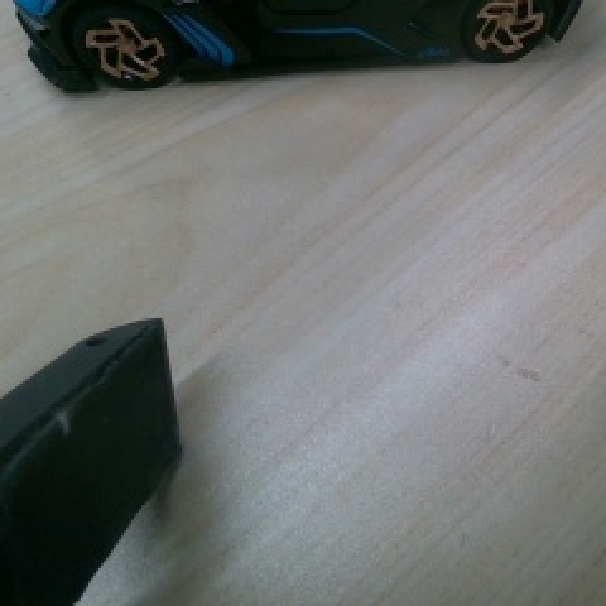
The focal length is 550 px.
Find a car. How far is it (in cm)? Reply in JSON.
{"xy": [124, 44], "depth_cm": 12.5}
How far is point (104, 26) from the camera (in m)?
0.122
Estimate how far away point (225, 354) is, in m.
0.104
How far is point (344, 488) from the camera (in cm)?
9.4
